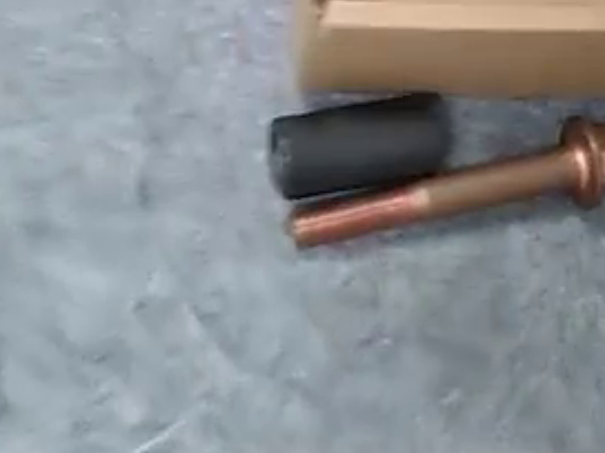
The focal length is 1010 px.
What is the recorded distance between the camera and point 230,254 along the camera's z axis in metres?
0.228

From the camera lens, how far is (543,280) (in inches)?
9.12

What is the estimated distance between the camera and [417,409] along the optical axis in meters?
0.223

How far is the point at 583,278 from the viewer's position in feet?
0.762

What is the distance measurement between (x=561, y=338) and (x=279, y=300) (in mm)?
64

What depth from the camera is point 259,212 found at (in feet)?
0.757

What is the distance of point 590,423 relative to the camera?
8.83 inches

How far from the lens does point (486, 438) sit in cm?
22.2

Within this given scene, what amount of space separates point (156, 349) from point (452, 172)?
7.7 centimetres

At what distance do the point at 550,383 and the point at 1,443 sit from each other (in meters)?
0.122

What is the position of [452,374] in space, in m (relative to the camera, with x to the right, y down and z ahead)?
(0.034, 0.033, 0.225)

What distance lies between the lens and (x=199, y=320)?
0.736 feet

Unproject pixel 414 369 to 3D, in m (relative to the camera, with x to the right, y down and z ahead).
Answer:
(0.025, 0.032, 0.225)

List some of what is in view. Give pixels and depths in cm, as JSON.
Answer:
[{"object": "sleeve", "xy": [361, 147], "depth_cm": 22.3}]

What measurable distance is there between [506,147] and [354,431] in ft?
0.246
